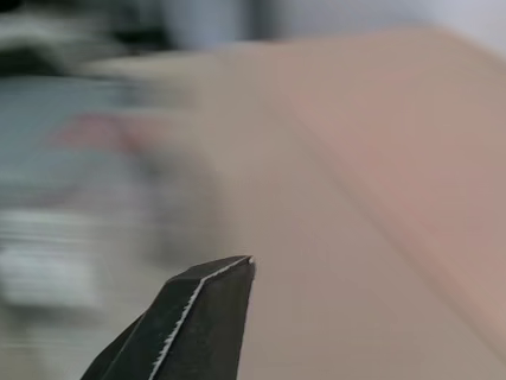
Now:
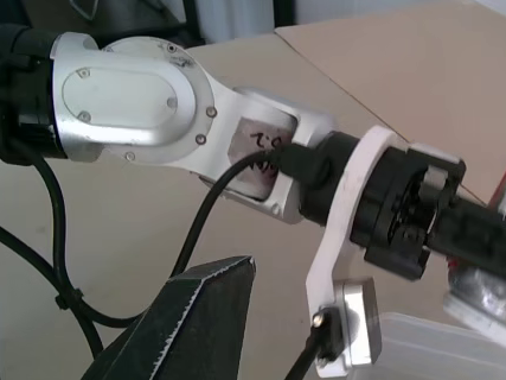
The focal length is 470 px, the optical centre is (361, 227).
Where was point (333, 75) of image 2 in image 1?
[291, 110]
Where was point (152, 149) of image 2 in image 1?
moved
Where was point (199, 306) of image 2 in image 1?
on the gripper
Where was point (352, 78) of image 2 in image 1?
[311, 117]
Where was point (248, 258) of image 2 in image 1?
on the gripper
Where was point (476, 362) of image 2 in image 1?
out of view
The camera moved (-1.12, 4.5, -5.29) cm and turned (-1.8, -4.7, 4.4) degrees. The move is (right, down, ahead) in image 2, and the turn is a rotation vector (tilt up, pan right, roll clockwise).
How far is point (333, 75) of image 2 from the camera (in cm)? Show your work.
Match in image 1: (291, 110)
Lens distortion: small
Corrected for the turn = (291, 110) rotated by (1.8, 4.7, -4.4) degrees = (320, 100)
Shift in y = 100 − 75 = 25 px
Pixels from centre = 100 − 227 = -127 px
Depth = (focal length × move down − pixels from centre × move ahead) / shift = (470 × 4.5 − (-127) × (-5.29)) / 25 = (2115 − 671.83) / 25 = 1443.17 / 25 = 57.7 cm
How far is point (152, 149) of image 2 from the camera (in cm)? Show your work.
Match in image 1: it moved, so can't triangulate
Depth ≈ 20.5 cm
